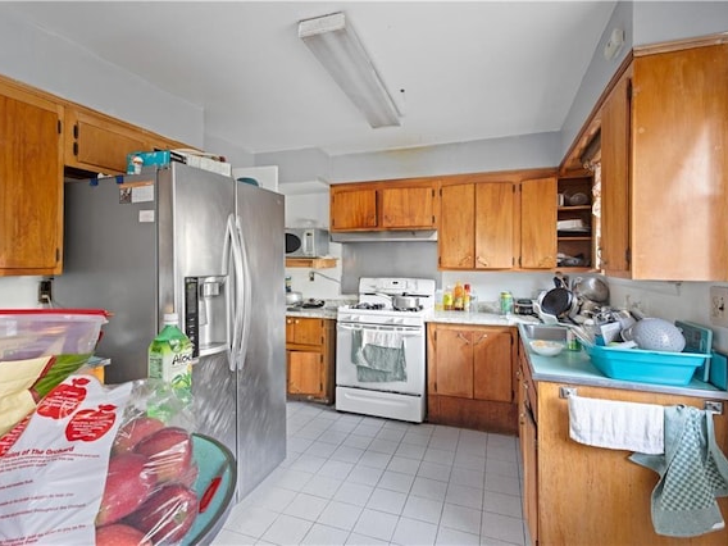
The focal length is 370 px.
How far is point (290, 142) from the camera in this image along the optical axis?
3.55m

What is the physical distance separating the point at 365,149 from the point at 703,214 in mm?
2763

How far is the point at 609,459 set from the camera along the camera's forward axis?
1.48 meters

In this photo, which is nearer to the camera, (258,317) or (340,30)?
(340,30)

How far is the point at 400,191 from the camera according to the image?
11.8 ft

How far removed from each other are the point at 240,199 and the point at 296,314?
1.80 metres

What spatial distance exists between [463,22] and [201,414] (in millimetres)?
2256

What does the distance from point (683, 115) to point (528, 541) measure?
196cm

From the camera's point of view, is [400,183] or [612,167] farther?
[400,183]

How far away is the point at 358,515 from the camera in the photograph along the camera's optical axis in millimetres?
1980

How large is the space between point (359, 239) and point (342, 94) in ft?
5.10

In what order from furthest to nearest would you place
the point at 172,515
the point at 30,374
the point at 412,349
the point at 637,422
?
1. the point at 412,349
2. the point at 637,422
3. the point at 30,374
4. the point at 172,515

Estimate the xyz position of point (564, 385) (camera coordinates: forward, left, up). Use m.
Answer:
(1.58, -0.84, -0.47)

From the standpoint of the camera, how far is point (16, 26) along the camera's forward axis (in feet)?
5.59

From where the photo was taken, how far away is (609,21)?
1736mm

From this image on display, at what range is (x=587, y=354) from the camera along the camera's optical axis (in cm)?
192

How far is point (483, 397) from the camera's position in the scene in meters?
3.05

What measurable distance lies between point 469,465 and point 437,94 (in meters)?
2.50

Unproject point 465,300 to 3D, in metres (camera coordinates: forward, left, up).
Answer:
(3.64, -0.98, -0.27)

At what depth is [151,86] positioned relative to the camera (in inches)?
93.2

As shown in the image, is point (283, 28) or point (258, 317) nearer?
point (283, 28)

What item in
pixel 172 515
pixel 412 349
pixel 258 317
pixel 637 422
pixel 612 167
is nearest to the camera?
pixel 172 515

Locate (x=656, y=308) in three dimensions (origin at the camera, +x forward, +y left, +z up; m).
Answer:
(1.98, -1.52, -0.18)
